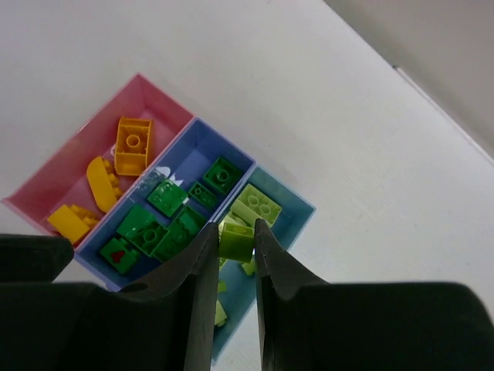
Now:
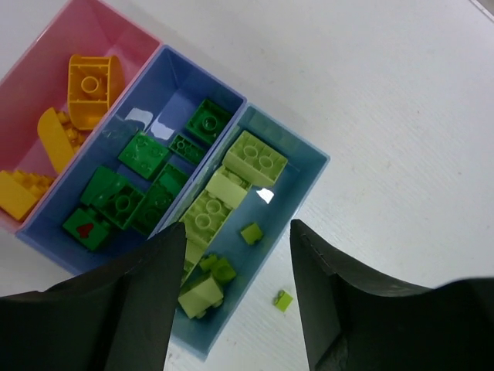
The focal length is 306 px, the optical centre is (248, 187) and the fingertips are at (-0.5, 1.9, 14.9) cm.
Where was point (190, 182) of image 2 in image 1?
[209, 222]
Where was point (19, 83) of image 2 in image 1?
[83, 137]
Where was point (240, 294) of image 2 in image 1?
[240, 317]
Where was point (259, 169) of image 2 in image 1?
[259, 215]
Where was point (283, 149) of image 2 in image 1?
[278, 199]
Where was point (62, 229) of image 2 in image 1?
[99, 254]
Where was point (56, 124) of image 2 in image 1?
[102, 169]
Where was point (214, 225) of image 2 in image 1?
[222, 257]
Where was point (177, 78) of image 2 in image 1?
[198, 139]
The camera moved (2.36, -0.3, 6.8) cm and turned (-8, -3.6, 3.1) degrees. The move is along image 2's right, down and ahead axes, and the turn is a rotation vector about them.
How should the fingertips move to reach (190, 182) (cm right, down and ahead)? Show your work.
Same point in image 1: (209, 222)
Lens distortion: small
With the camera's turn undone = (209, 222) rotated by (8, 3.6, -3.1) degrees = (229, 181)
Parallax in x = 229 - 190 = 39 px
Pixels from centre = 229 - 248 = -19 px
Depth = (focal length * move right - pixels from centre * move ahead) / parallax = (306 * 2.36 - (-19) * 6.8) / 39 = (722.16 - (-129.2)) / 39 = 851.36 / 39 = 21.8 cm
Right of the camera = (x - centre x) * depth / focal length = (190 - 248) * 21.8 / 306 = -4.1 cm
Down from the camera = (y - centre y) * depth / focal length = (182 - 187) * 21.8 / 306 = -0.4 cm
From the fingertips = (right, down, depth) - fingertips = (-4.1, -0.4, 21.8) - (-0.5, 1.9, 14.9) = (-3.6, -2.3, 6.9) cm
If I closed now, would that point be between the fingertips? no
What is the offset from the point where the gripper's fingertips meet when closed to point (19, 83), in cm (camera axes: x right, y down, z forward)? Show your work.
Same point in image 1: (83, 137)
Lens distortion: small
With the camera's turn undone = (83, 137) rotated by (8, 3.6, -3.1) degrees = (99, 103)
Parallax in x = 99 - 19 = 80 px
Pixels from centre = 99 - 248 = -149 px
Depth = (focal length * move right - pixels from centre * move ahead) / parallax = (306 * 2.36 - (-149) * 6.8) / 80 = (722.16 - (-1013.2)) / 80 = 1735.36 / 80 = 21.7 cm
Right of the camera: about -16.5 cm
Down from the camera: about -7.5 cm
From the fingertips = (right, down, depth) - fingertips = (-16.5, -7.5, 21.7) - (-0.5, 1.9, 14.9) = (-16.0, -9.4, 6.8) cm
If I closed now, would that point be between the fingertips? no
